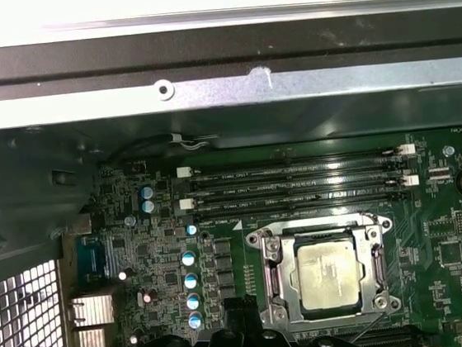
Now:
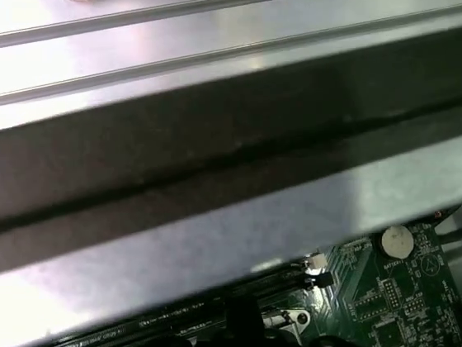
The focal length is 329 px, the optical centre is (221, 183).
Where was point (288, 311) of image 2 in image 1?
[376, 216]
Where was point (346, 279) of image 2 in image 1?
[426, 204]
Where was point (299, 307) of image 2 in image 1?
[385, 215]
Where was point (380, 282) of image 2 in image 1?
[453, 211]
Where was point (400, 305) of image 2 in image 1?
out of view
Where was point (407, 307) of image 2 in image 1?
out of view
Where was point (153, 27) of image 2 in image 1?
out of view
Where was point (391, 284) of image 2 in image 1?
out of view
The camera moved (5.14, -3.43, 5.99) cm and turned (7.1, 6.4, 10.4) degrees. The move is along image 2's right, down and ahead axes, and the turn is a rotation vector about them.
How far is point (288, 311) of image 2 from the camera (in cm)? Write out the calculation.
In image 1: (376, 216)
Lens distortion: small
Without the rotation = (376, 216) rotated by (-7.1, -6.4, -10.4) degrees = (342, 231)
Shift in y = 231 - 311 = -80 px
Pixels from centre = 231 - 183 = 48 px
Depth = (focal length * move down - pixels from centre * move ahead) / shift = (329 * (-3.43) - 48 * 5.99) / (-80) = (-1128.47 - 287.52) / (-80) = -1415.99 / (-80) = 17.7 cm
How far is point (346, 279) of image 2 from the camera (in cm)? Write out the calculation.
In image 1: (426, 204)
Lens distortion: small
Without the rotation = (426, 204) rotated by (-7.1, -6.4, -10.4) degrees = (384, 210)
Shift in y = 210 - 279 = -69 px
Pixels from centre = 210 - 183 = 27 px
Depth = (focal length * move down - pixels from centre * move ahead) / shift = (329 * (-3.43) - 27 * 5.99) / (-69) = (-1128.47 - 161.73) / (-69) = -1290.2 / (-69) = 18.7 cm
